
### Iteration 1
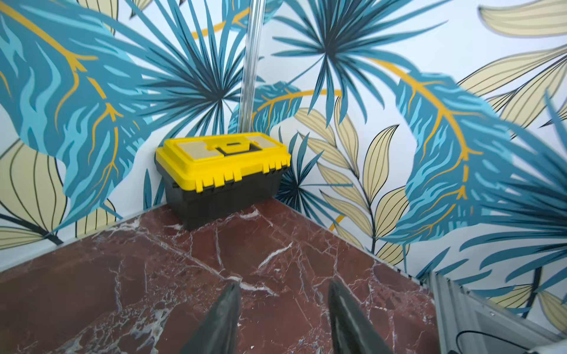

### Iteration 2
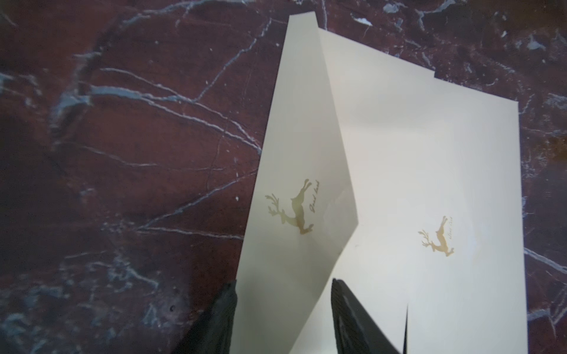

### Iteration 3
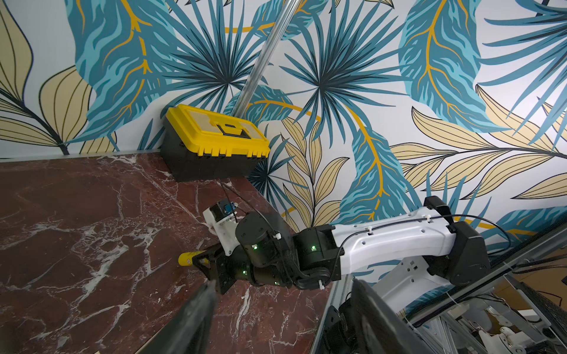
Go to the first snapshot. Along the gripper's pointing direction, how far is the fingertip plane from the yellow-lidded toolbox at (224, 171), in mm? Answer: 368
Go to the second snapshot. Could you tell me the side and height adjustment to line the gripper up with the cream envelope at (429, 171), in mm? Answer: 104 to the right; 27 up
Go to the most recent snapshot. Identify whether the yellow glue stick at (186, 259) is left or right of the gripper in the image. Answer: left
